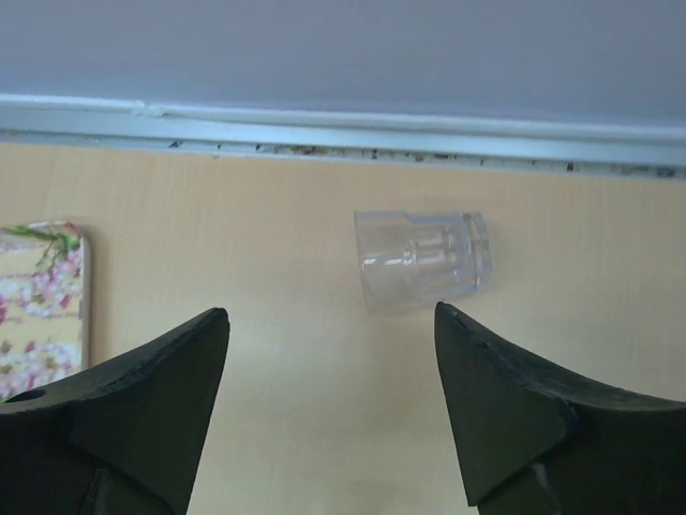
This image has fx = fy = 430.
Q: pos of the small tumbler relative to cam, x right, y down, z forward, in millimetres
A: [50, 0, 282]
